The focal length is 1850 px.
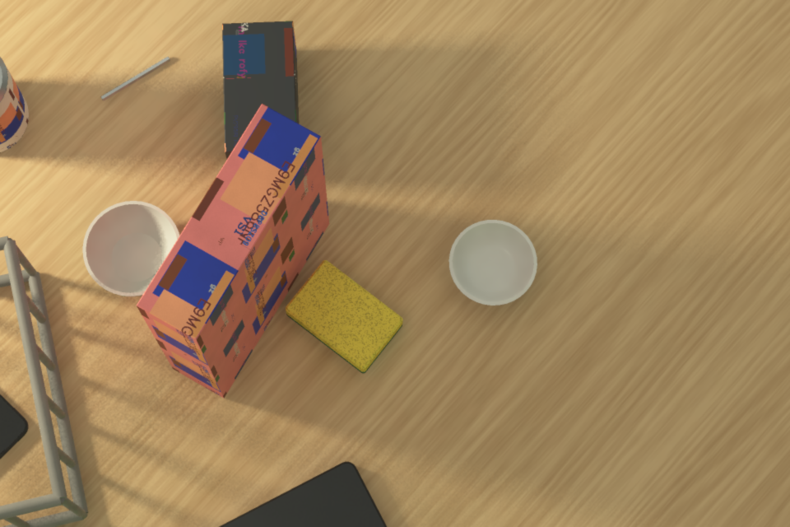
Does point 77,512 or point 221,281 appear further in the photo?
point 77,512

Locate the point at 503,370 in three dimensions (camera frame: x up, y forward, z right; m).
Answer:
(-0.097, 1.688, 0.099)

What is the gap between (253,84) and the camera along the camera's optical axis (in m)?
1.670

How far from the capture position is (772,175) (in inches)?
68.28

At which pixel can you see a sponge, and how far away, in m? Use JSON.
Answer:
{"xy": [344, 316], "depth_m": 1.673}

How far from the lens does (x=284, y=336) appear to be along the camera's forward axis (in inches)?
66.66

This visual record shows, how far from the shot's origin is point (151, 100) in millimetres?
1746

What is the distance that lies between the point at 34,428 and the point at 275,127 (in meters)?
0.403

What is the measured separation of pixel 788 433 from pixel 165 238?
594 millimetres

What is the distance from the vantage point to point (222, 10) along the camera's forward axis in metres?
1.769

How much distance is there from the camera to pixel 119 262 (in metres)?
1.704

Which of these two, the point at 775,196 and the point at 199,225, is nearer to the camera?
the point at 199,225

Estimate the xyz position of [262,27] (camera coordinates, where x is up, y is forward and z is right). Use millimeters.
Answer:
(214, 1683, -120)

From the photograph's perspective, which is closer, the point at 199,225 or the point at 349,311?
the point at 199,225

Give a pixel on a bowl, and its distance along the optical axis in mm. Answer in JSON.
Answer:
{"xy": [128, 246], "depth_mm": 1708}

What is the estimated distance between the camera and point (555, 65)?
5.770 feet

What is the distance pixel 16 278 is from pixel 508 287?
44.5 centimetres

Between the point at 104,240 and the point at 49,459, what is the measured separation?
24.8cm

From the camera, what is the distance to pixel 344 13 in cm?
176.9
